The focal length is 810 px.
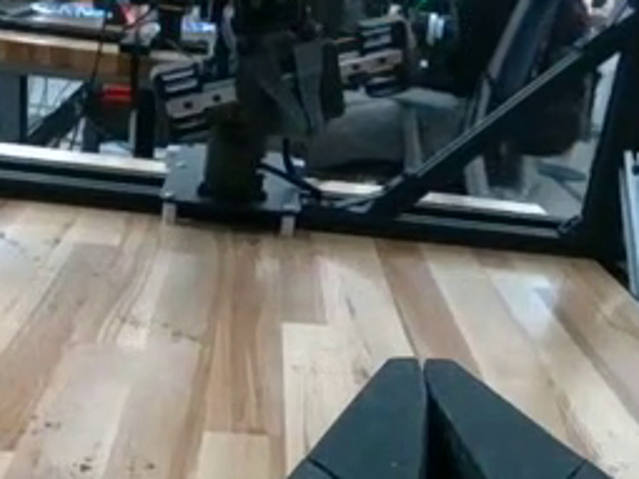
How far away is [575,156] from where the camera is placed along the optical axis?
83.4 centimetres

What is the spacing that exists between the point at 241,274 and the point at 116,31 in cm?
146.8

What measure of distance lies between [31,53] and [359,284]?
1.320 meters

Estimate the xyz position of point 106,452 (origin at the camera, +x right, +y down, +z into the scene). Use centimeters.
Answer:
(-10.9, 10.9, 41.8)

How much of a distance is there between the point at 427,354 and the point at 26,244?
336mm

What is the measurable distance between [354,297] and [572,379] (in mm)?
181

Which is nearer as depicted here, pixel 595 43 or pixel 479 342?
pixel 479 342

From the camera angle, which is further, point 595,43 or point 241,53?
point 595,43

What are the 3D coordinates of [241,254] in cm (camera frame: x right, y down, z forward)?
(-6.6, 1.3, 70.9)

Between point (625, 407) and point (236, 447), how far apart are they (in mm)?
265

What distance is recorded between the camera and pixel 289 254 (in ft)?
2.378

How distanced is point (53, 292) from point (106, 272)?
5.4 cm

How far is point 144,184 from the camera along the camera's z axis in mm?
806

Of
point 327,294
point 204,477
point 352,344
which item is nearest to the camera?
point 204,477

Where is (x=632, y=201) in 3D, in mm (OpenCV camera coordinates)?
(301, -36, 766)

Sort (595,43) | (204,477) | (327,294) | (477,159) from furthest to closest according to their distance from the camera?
(477,159) → (595,43) → (327,294) → (204,477)

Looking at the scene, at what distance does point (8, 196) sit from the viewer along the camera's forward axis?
0.767 metres

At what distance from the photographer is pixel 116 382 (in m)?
0.484

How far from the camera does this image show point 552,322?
0.649 m

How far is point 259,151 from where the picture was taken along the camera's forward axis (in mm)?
756

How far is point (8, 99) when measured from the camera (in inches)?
75.60

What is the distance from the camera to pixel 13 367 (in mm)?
485

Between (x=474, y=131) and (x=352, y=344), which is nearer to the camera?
(x=352, y=344)
